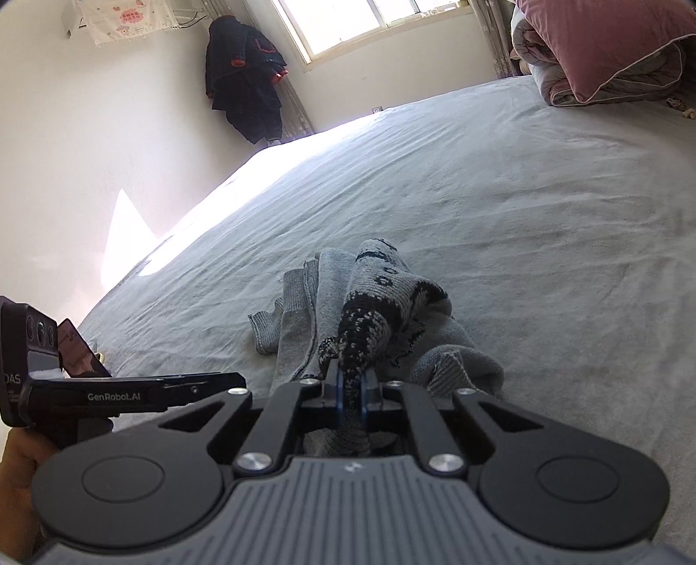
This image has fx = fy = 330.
### What distance is the surface at <441, 159> from the camera at, in cm? Reply in plain English.
Roughly 60 centimetres.

### How much distance separates the camera from the surface at <229, 103>, in cm? Reply in plain English.
Depth: 210 centimetres.

### Please determine whether the surface at <135, 107> is closer to the camera than the surface at <216, 132>.
Yes

### The surface at <454, 141> — depth, in cm? Reply in plain English.
66 centimetres.

### Is the camera closer to the surface at <277, 73> than to the surface at <585, 105>?
No

### Measure the surface at <585, 105> to the surface at <229, 103>, straight line. (Unit: cm) Reply in plain English.
Around 233 centimetres.

### If you stretched a string from the surface at <454, 141> straight to the surface at <277, 73>, how long would it be, in cm? Reply in plain English.
roughly 204 centimetres

